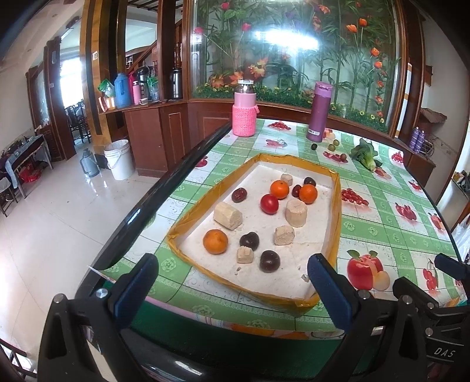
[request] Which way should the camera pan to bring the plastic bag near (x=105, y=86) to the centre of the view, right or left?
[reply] Left
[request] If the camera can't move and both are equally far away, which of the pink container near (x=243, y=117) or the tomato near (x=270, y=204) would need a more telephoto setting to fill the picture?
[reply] The tomato
